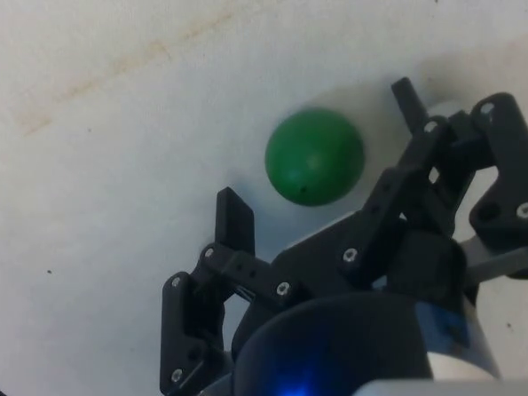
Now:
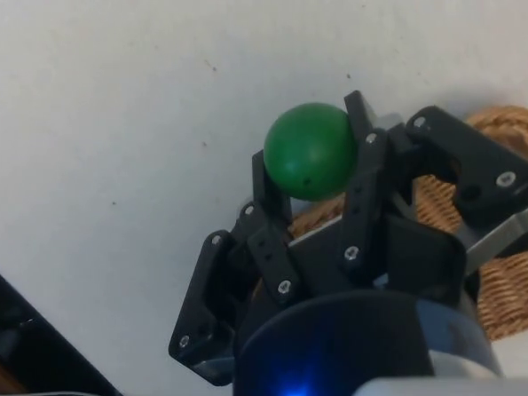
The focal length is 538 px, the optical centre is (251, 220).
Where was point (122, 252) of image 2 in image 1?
out of view
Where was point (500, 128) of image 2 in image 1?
out of view
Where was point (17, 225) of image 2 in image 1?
out of view
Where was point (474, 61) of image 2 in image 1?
out of view
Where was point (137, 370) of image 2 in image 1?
out of view
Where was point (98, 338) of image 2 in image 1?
out of view
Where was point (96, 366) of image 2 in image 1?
out of view
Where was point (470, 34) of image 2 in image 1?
out of view
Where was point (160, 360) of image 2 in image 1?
out of view
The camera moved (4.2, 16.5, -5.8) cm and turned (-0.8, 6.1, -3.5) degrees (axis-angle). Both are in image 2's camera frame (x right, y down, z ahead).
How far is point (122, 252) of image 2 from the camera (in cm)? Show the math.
Match in image 1: out of view, so can't triangulate
Depth by eye ≈ 53.4 cm
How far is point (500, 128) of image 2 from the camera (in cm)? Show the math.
Match in image 1: out of view, so can't triangulate
Depth by eye ≈ 33.2 cm
